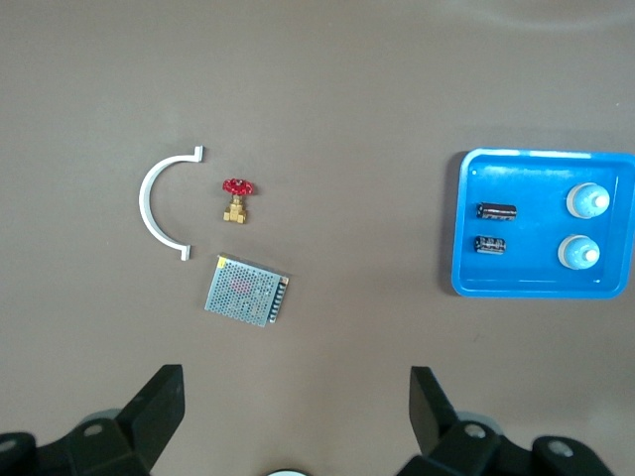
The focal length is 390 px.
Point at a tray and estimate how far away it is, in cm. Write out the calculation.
Pixel: (532, 180)
Endpoints: (541, 296), (545, 151)
Apparent size = √((545 - 541)² + (296 - 151)²) = 145 px
Actual size ≈ 26.0 cm
Depth = focal length · actual size / apparent size = 390 · 26.0 / 145 = 69.9 cm
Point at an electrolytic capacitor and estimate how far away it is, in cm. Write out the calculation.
Pixel: (488, 210)
Endpoints: (477, 210), (516, 213)
Apparent size = √((516 - 477)² + (213 - 210)²) = 39 px
Actual size ≈ 6.7 cm
Depth = focal length · actual size / apparent size = 390 · 6.7 / 39 = 67.0 cm
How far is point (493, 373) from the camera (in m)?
0.749
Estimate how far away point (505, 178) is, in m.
0.693
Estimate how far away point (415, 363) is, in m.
0.740
